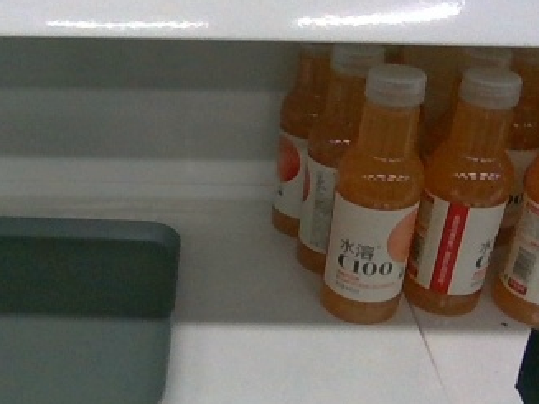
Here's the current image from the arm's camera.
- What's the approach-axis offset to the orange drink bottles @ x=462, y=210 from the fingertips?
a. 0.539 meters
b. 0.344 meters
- b.
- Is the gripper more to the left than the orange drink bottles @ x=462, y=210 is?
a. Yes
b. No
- a.
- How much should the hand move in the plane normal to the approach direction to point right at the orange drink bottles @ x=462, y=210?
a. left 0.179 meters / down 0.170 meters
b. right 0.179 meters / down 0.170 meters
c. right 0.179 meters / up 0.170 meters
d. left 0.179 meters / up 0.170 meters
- b.
